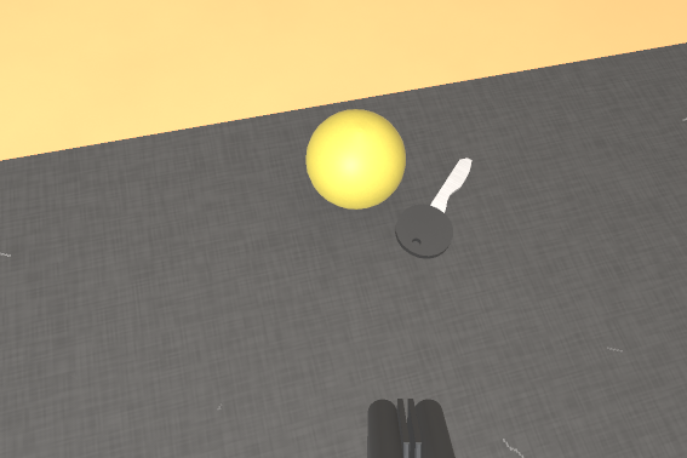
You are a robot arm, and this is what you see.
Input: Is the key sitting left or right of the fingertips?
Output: right
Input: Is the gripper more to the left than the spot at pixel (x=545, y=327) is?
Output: yes
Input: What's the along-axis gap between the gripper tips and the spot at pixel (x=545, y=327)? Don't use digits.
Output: one hundred fifty-four millimetres
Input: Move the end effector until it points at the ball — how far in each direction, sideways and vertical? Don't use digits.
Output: left: seven millimetres, up: twenty-nine millimetres
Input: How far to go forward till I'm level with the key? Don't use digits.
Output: one hundred eighty millimetres
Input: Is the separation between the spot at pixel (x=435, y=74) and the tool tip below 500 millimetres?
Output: yes
